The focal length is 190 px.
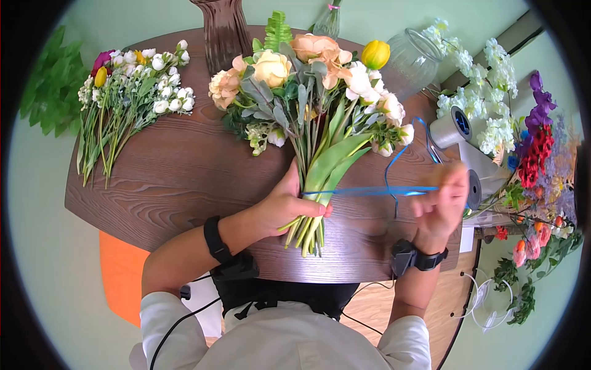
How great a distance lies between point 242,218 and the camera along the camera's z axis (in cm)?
24.7

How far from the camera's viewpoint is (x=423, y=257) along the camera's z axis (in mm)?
240

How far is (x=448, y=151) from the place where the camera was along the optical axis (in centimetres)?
39.4

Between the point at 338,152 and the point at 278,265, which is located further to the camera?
the point at 278,265

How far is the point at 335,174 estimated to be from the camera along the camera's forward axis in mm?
262

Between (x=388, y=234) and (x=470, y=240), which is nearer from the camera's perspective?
(x=388, y=234)

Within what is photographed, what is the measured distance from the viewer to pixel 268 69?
0.176m

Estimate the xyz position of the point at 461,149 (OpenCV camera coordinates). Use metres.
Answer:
(0.725, -0.168, 0.604)

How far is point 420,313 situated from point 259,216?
36.3cm

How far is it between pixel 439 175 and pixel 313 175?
0.156m

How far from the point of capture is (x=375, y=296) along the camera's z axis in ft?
3.339

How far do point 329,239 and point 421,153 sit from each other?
11.79 inches

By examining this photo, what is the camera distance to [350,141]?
8.65 inches

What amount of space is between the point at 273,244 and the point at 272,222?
0.244ft

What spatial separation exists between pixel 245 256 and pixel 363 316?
1161 mm

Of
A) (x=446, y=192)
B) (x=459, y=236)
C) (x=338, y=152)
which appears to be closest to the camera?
(x=446, y=192)

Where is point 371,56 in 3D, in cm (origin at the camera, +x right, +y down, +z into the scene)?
(9.3, -17.0, 19.1)

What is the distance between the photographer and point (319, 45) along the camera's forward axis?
0.568 feet

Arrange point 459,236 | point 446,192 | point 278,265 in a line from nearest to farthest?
point 446,192, point 278,265, point 459,236

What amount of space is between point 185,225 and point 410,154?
1.567ft

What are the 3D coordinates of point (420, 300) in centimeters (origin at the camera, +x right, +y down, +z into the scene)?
(23.3, 21.9, 26.1)

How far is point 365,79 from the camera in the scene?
0.626 ft

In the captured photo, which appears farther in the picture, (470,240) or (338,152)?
(470,240)
